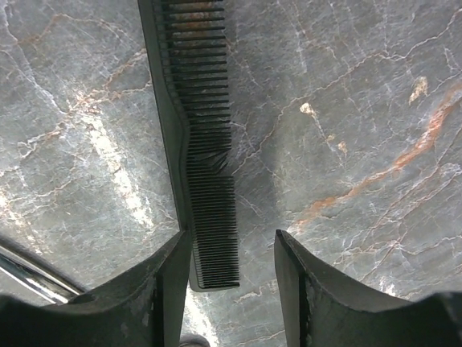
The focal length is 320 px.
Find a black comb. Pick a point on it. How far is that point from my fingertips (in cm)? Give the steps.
Where the fingertips would meet: pixel (232, 238), depth ≈ 14.9 cm
Black comb: pixel (185, 39), depth ≈ 11.3 cm
Ahead = object depth - fingertip depth = 11.3 - 14.9 = -3.6 cm
Right of the fingertips ≈ -1.7 cm
Down from the fingertips ≈ -7.6 cm
Distance = √(ahead² + right² + down²) = √((-3.6)² + (-1.7)² + (-7.6)²) = 8.6 cm
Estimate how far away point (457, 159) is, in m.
0.150
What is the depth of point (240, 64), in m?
0.120
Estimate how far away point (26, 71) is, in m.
0.113
